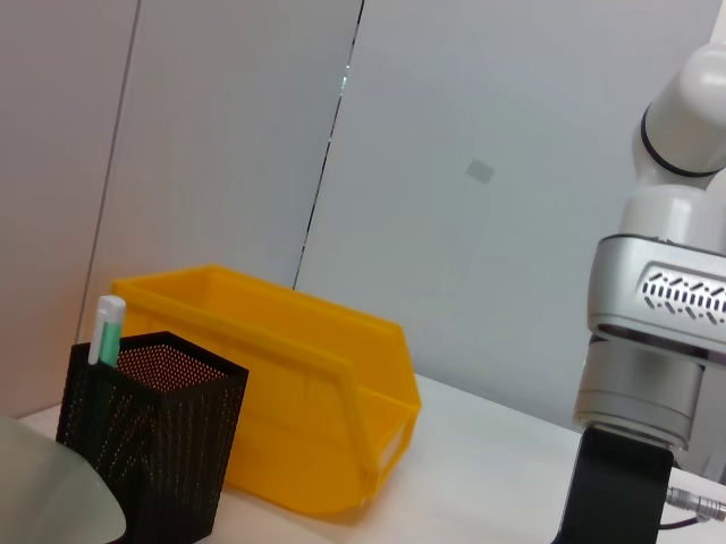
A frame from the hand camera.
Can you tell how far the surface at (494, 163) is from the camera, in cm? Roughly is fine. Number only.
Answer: 84
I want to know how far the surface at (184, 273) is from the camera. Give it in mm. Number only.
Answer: 565
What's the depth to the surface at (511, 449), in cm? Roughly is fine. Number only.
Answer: 70
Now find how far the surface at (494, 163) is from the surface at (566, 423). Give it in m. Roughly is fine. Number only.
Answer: 0.33
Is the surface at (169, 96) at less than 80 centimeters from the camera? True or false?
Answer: true
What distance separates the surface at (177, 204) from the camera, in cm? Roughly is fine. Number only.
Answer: 62
